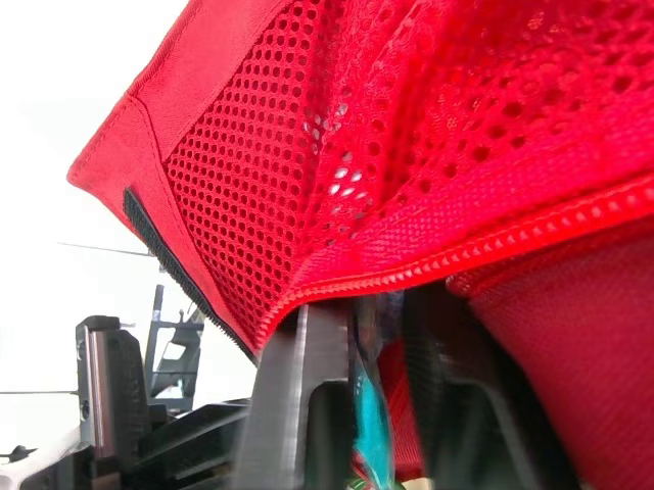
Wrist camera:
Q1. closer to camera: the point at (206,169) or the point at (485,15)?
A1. the point at (485,15)

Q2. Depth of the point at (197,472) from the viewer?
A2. 10.6 cm

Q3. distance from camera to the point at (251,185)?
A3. 11.5 cm

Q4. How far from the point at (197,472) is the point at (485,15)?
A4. 12.6 cm

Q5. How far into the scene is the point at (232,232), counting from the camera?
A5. 11.8 cm

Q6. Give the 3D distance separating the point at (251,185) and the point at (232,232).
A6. 1.5 cm

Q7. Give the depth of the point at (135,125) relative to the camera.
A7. 13.8 cm

